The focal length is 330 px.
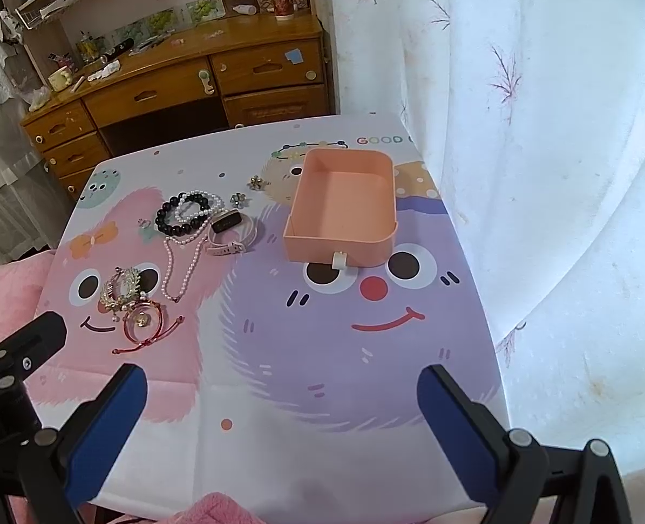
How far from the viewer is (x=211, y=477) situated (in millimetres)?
272

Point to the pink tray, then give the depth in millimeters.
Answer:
(343, 212), 459 millimeters

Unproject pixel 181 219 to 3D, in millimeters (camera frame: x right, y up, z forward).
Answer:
(-215, 66, 472)

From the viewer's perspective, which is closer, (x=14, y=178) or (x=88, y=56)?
(x=14, y=178)

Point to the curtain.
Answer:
(551, 115)

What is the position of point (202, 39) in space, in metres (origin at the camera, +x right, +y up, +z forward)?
(-0.376, 0.757, 0.874)

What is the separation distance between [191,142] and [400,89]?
17.21 inches

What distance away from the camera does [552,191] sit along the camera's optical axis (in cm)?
20.6

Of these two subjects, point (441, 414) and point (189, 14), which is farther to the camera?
point (189, 14)

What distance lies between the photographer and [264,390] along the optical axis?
328 mm

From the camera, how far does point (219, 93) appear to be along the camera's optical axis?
3.053ft

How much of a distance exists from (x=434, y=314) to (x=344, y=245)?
133mm

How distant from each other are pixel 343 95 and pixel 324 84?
1.144 ft

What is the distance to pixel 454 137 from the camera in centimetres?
35.7

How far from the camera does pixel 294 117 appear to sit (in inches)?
40.85

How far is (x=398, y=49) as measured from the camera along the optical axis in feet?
1.75

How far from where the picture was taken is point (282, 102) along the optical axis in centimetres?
98.5

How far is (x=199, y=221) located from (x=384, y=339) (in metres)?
0.31

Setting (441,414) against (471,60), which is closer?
(441,414)
